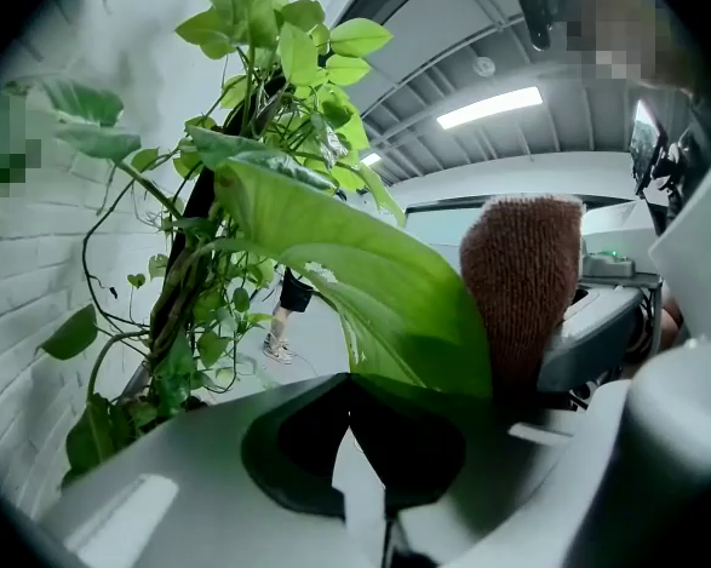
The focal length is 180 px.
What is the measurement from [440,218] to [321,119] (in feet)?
9.91

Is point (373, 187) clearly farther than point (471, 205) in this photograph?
No

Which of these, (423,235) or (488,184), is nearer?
(488,184)

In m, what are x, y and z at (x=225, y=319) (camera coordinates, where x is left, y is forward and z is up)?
(0.214, 0.261, -0.058)

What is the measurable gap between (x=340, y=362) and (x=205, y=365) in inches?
71.91

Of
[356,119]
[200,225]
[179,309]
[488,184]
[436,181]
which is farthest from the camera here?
[436,181]

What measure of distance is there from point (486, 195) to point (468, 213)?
37.1 centimetres

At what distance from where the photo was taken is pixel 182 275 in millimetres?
248

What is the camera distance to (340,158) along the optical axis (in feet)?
1.07

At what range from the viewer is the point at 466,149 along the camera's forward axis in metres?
2.20

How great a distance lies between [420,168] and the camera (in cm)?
316.2

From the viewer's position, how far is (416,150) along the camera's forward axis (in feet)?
8.96

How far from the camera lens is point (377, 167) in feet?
11.94

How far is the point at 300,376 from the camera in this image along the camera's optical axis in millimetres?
1457

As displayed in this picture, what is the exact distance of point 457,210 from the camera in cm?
254.1

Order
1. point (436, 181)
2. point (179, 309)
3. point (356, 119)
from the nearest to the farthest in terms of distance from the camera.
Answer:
point (179, 309), point (356, 119), point (436, 181)

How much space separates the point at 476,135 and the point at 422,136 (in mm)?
847

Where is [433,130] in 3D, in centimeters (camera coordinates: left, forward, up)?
(-116.3, 212.7, 228.1)

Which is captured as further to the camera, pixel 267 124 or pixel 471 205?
pixel 471 205

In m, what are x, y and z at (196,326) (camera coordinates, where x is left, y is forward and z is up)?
(0.324, 0.298, -0.088)

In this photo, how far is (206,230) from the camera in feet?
0.64

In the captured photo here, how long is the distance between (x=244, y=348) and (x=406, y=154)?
3.87 m

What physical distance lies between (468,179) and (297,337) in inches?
134.21
